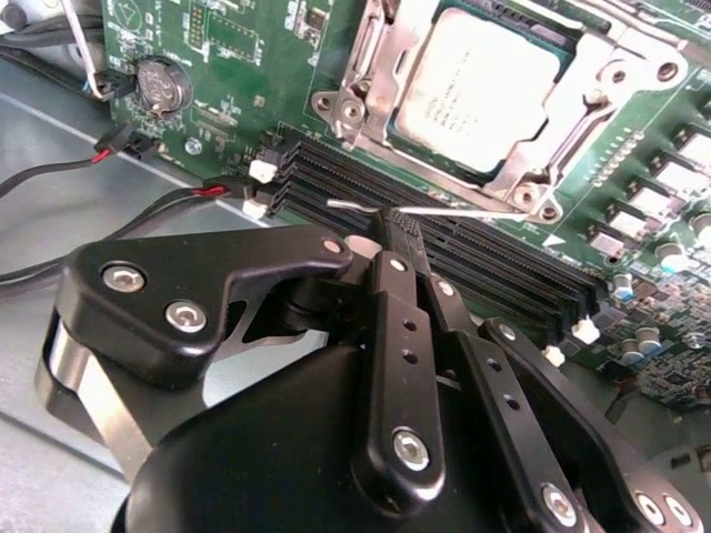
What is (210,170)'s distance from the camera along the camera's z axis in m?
0.206

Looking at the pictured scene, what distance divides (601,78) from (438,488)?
0.404 ft

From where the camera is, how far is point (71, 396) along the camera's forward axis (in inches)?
3.00

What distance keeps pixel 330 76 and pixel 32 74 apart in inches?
6.61

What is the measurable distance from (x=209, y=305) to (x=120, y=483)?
3.16 inches

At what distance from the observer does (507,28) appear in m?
0.128

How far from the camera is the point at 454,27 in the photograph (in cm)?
12.9

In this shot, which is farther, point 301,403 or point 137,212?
point 137,212

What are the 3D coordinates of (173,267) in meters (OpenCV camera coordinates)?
(-0.034, 0.001, 0.082)

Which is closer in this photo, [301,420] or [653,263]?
[301,420]

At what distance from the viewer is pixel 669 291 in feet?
0.555

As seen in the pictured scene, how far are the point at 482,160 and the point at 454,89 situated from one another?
2.6 centimetres

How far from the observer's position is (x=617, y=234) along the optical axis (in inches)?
6.16

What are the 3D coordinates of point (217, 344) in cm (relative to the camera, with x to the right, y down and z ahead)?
(-2.3, 1.3, 7.3)

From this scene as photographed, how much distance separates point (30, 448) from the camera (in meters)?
0.120

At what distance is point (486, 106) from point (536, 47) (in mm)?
21

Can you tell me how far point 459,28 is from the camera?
0.129 m

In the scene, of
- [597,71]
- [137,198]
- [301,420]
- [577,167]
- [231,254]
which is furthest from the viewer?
[137,198]

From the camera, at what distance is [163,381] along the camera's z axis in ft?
0.228

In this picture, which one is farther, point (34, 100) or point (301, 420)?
point (34, 100)

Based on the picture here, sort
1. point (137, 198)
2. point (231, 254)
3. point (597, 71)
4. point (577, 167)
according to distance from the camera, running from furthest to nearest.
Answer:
point (137, 198), point (577, 167), point (597, 71), point (231, 254)

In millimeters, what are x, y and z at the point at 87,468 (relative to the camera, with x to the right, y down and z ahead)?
(-74, 57, 121)

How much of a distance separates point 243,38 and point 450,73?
0.078m
